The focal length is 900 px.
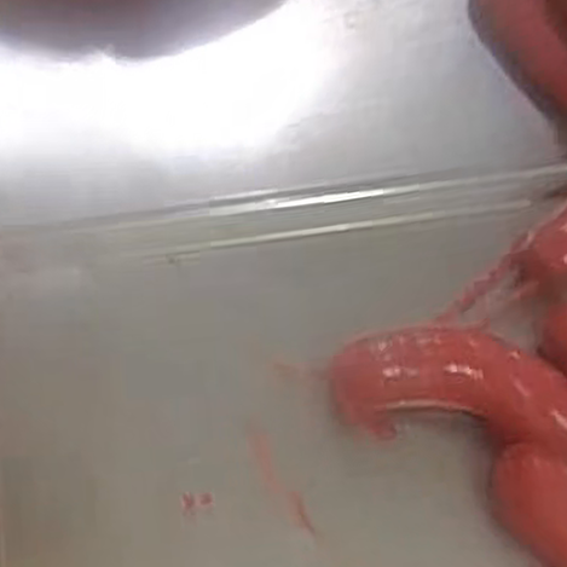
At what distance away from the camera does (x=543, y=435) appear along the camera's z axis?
0.471m

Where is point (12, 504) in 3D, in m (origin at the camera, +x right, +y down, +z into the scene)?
(-0.137, 0.112, 0.445)

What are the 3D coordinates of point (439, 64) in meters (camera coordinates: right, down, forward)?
(0.109, -0.153, 0.658)

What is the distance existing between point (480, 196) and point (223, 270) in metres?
0.166

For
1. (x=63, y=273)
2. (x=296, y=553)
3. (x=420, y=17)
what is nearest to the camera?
(x=296, y=553)

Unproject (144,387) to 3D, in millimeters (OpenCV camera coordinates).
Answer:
(-75, 57, 484)

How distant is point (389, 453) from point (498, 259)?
5.53 inches

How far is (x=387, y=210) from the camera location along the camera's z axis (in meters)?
0.551

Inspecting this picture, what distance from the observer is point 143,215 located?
0.531 m

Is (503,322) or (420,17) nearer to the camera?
(503,322)

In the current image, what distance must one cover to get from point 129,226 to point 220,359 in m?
0.097

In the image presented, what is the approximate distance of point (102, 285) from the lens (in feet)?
1.672

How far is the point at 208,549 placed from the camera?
0.453m

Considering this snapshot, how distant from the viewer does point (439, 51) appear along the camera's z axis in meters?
0.659

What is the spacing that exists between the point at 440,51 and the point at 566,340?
25.2 centimetres

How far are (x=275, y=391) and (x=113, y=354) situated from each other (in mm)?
92

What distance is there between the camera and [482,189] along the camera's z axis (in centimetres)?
56.6

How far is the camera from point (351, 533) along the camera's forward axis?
1.519 feet

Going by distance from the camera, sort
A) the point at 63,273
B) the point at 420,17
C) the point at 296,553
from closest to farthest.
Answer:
1. the point at 296,553
2. the point at 63,273
3. the point at 420,17

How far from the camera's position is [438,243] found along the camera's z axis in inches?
21.58

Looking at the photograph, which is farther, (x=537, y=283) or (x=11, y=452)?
(x=537, y=283)

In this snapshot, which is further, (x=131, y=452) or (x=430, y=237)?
(x=430, y=237)

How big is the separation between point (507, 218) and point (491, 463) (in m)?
0.162
